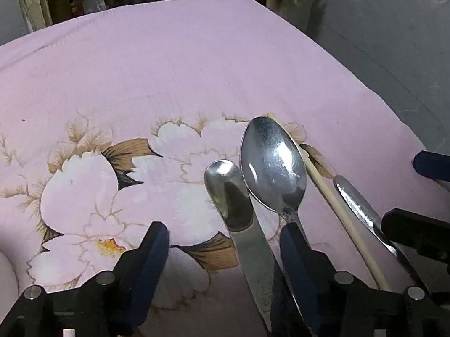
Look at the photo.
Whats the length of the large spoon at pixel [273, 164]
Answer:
approx. 6.8cm
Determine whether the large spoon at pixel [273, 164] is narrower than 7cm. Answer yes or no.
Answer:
yes
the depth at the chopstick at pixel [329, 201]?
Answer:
approx. 13.8cm
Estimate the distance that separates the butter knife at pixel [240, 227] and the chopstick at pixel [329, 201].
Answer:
approx. 5.4cm
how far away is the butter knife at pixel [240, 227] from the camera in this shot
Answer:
approx. 12.5cm
